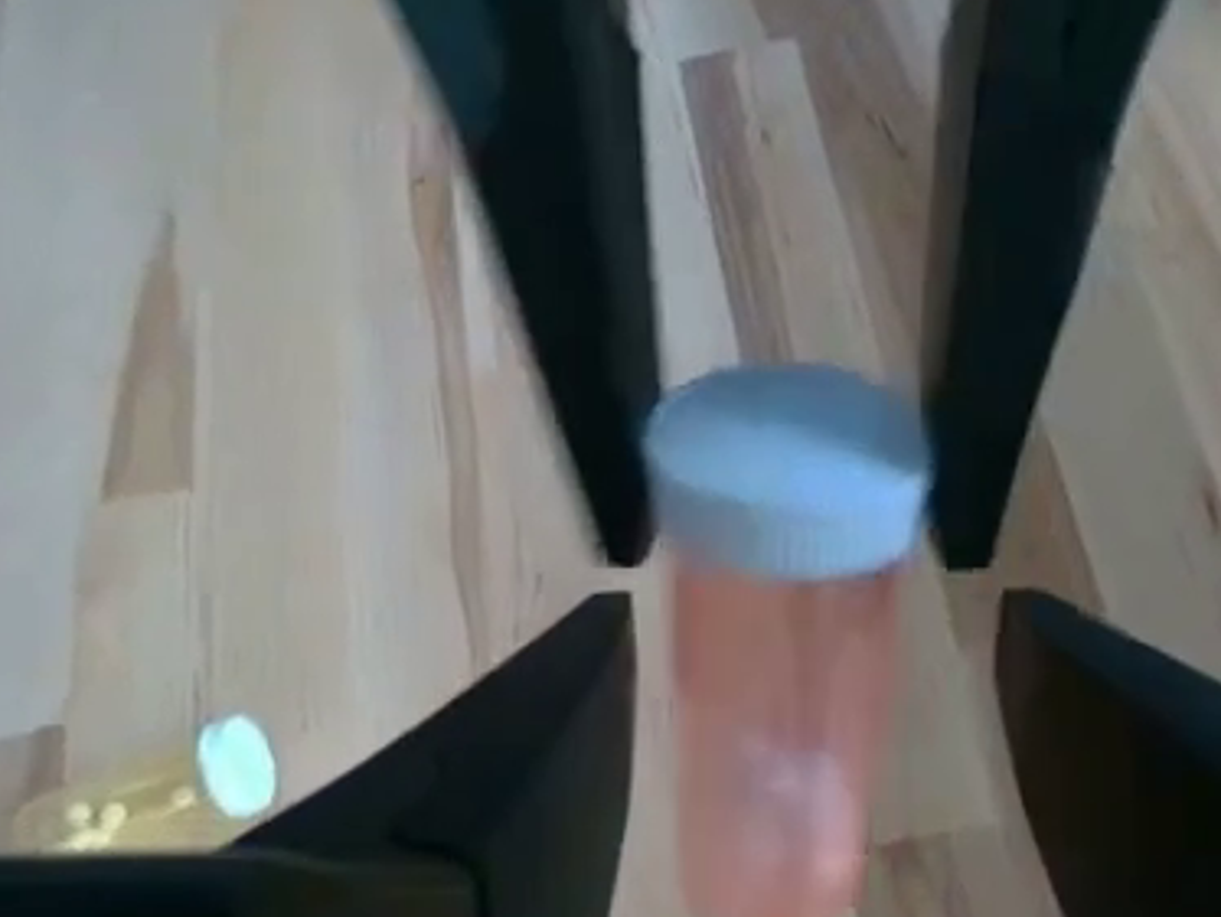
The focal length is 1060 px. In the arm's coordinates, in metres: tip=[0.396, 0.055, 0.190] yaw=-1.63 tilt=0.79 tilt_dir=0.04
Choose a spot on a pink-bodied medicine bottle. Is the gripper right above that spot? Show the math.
Pink-bodied medicine bottle: at (788, 451)
Going straight down, the gripper lands at: (834, 631)
Error right in the picture ≈ -0.004 m
Error up in the picture ≈ 0.011 m
Picture right, in the arm's axes = (cos(yaw), sin(yaw)) = (cos(-1.63), sin(-1.63)) = (-0.059, -0.998)
Picture up, in the arm's axes = (-sin(yaw), cos(yaw)) = (0.998, -0.059)
Move = error right × picture right + error up × picture up = -0.004 × (-0.059, -0.998) + 0.011 × (0.998, -0.059) = (0.011, 0.003) m
Goal = tip + move = (0.396, 0.055) + (0.011, 0.003) = (0.407, 0.058) m
Length of the move = √(0.011² + 0.003²) = 0.011 m
Lined up (within 0.02 m)? 0.011 < 0.02, so yes
